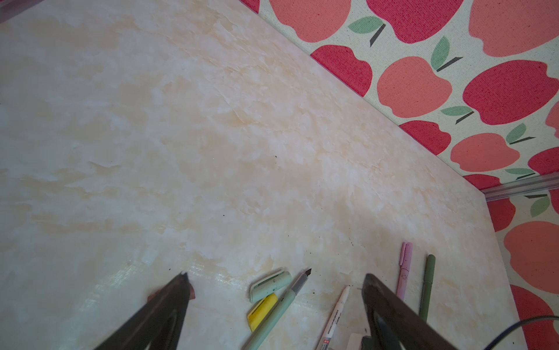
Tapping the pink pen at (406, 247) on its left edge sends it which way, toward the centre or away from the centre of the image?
Away from the centre.
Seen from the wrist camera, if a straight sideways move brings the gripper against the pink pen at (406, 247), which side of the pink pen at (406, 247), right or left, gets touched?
Left.
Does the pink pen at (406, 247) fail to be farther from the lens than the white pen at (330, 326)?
No.
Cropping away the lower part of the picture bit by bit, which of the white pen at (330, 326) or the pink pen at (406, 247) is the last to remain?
The pink pen.
